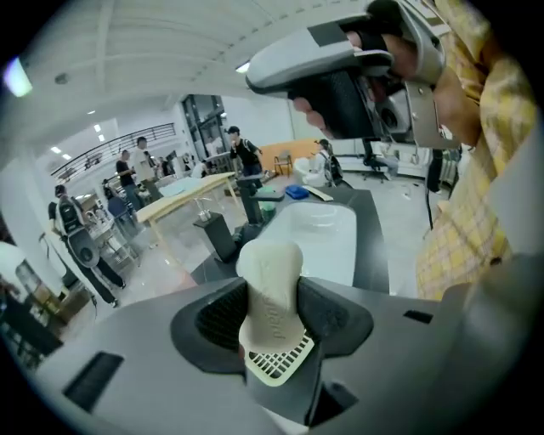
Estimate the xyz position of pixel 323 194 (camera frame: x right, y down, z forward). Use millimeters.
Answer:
(255, -108, 596)

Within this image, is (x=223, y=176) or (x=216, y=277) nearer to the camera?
(x=216, y=277)

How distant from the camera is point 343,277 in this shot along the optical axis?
0.25 m

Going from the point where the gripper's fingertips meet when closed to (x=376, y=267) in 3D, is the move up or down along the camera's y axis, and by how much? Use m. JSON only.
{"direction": "down", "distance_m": 0.067}

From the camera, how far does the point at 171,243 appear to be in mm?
1979

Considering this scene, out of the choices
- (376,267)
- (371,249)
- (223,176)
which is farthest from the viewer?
(223,176)

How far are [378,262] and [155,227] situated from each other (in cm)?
188.1

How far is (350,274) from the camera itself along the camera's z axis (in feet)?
0.83

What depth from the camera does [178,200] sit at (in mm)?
1373

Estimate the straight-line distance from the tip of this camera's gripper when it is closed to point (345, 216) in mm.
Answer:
432

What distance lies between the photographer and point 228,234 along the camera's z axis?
0.35 meters

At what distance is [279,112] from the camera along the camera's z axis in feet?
11.78

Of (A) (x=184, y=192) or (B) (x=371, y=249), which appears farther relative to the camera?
(A) (x=184, y=192)

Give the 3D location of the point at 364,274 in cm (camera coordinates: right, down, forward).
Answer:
(21.0, 13.2, 24.0)

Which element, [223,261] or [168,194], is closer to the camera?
[223,261]

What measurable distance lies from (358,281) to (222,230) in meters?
0.35

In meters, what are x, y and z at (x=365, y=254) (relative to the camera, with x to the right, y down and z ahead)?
(0.247, 0.099, 0.284)

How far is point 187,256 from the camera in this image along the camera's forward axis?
5.463ft

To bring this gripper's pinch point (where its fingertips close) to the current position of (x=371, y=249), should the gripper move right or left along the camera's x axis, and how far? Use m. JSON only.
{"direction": "right", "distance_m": 0.264}

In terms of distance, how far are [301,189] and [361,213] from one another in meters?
0.32

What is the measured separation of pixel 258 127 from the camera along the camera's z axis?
4180mm

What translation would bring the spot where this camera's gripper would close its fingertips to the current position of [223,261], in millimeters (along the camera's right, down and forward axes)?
(-143, 76, 239)

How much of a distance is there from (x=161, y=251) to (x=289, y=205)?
7.870 feet

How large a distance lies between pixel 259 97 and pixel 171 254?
200.10 inches

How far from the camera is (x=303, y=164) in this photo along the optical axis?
3.63m

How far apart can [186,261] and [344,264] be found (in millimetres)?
1950

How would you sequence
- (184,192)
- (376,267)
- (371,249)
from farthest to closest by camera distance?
(184,192) > (371,249) > (376,267)
